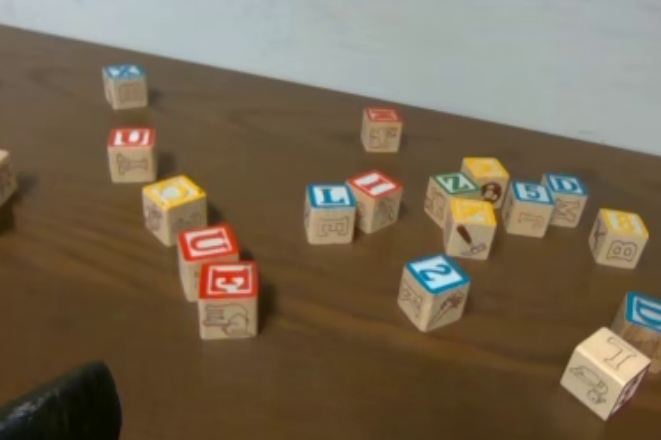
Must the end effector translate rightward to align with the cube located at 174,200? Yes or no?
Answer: No.
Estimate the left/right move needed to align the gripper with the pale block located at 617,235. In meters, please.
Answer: 0.152 m right.
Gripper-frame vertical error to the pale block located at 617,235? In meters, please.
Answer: 0.121 m down.
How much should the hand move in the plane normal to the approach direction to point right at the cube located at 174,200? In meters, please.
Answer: 0.145 m left, 0.076 m down.
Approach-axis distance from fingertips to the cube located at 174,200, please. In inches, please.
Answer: 10.1 in.
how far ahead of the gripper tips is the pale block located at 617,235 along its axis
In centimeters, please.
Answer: 29.4 cm.
